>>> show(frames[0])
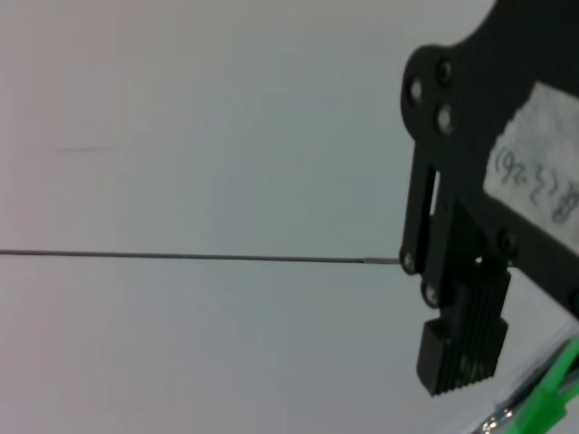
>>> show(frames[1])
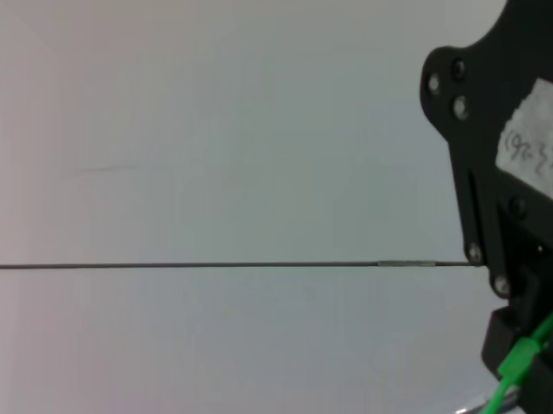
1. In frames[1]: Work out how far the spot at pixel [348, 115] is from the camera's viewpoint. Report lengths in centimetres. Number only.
42.1
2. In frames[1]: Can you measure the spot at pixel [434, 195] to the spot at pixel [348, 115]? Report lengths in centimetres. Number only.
9.1
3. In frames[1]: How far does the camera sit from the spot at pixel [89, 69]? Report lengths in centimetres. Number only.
44.6
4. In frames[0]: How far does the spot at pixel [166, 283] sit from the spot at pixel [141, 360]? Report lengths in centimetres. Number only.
5.9
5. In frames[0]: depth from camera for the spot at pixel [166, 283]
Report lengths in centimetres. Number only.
41.7
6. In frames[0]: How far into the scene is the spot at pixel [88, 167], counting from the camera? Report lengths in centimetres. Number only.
43.0
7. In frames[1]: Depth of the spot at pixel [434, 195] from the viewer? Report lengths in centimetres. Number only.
40.9
